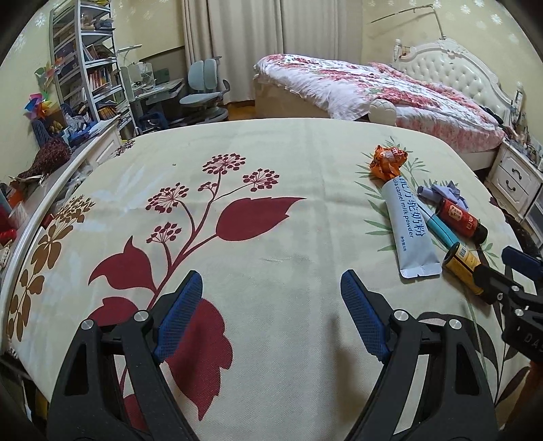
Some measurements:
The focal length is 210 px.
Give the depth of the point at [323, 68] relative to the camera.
1113 mm from the camera.

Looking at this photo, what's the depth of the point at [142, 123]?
Somewhere near 1519 mm.

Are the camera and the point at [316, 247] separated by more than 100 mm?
yes

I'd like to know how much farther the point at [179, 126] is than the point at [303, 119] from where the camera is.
The point at [179, 126] is farther by 1711 mm.

